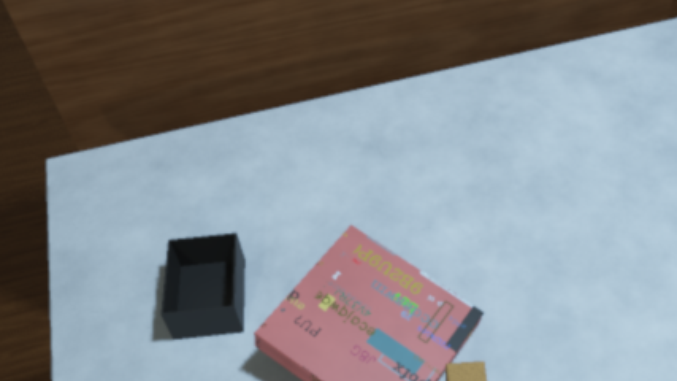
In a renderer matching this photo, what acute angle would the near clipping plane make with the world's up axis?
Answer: About 48 degrees.
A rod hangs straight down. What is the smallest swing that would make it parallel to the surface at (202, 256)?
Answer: About 2 degrees.
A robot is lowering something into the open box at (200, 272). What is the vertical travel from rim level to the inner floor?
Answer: About 4.1 centimeters.
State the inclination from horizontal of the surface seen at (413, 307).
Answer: About 11 degrees.
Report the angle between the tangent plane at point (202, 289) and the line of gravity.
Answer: About 90 degrees.
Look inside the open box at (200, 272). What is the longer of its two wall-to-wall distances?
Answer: About 8.1 centimeters.
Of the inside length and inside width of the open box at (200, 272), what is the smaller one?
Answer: About 6.1 centimeters.
